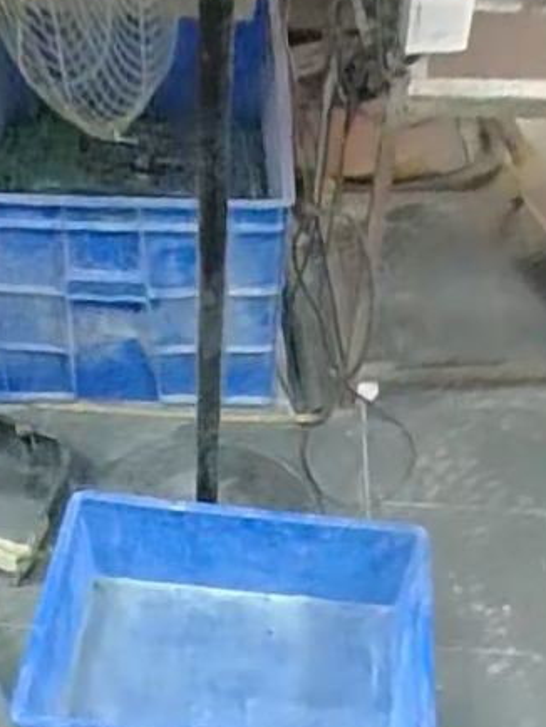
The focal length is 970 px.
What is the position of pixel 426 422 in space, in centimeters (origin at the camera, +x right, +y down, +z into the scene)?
(30.6, 12.2, 195.0)

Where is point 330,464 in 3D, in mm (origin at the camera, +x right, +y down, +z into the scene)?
(110, 194, 1837)

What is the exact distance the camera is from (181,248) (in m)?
1.687

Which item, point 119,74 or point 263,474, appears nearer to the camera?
point 119,74

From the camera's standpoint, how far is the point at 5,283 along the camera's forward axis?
67.59 inches

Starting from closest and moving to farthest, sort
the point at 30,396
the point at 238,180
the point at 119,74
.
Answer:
1. the point at 119,74
2. the point at 30,396
3. the point at 238,180

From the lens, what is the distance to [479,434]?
1945mm

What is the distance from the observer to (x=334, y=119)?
199.5cm

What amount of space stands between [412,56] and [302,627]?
83.7 cm

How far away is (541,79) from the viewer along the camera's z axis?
1.557 metres

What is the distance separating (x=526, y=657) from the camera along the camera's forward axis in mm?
1539

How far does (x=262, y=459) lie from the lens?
182.8 centimetres

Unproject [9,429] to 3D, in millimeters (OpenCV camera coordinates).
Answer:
(-487, 123, 1784)

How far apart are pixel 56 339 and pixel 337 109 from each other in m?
0.713

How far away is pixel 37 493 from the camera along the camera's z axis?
1772mm

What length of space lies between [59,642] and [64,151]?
1.206 m

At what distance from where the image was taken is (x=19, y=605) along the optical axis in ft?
5.100

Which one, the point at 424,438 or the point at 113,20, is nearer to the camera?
the point at 113,20

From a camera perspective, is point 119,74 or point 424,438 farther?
point 424,438

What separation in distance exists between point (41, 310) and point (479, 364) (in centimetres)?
87.6

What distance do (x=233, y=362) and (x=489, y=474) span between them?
539 mm

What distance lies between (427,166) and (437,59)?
972mm

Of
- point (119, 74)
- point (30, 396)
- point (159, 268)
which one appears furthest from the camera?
point (30, 396)
